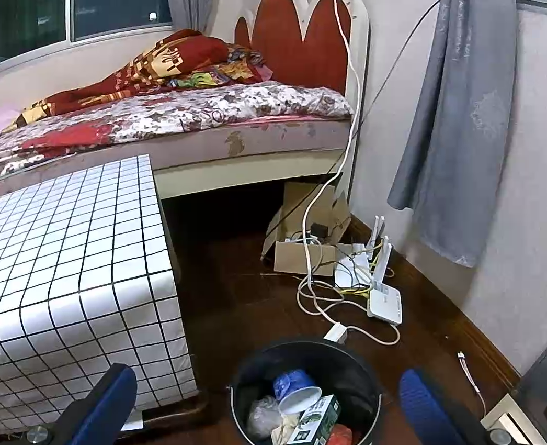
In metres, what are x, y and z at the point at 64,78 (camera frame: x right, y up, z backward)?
(-1.406, 1.058, -1.715)

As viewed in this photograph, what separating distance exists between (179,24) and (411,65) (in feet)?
5.622

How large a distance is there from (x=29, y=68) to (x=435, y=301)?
2645 mm

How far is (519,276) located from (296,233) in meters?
0.803

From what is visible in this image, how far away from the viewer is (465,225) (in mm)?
596

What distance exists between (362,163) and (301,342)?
831 mm

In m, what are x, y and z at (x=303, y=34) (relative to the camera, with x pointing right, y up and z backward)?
(0.131, 0.840, -1.244)

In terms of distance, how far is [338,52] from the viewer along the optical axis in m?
1.065

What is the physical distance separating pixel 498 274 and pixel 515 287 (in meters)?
0.062

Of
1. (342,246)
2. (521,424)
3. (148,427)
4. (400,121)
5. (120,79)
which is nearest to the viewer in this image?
(521,424)

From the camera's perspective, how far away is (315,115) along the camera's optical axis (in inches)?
40.91

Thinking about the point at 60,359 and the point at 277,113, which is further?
the point at 277,113

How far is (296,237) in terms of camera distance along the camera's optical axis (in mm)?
1177

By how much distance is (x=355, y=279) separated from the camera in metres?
1.000

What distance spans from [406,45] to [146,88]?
4.156 feet

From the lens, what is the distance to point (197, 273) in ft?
3.429

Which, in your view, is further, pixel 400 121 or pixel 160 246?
pixel 400 121

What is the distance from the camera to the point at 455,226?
2.011ft

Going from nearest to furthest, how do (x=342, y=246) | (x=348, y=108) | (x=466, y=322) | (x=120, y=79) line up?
(x=466, y=322), (x=348, y=108), (x=342, y=246), (x=120, y=79)

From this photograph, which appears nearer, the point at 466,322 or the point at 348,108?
the point at 466,322

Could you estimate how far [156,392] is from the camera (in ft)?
1.495

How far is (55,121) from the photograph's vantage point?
1.057 metres

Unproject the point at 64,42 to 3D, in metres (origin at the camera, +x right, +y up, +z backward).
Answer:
(-1.407, 1.323, -1.624)
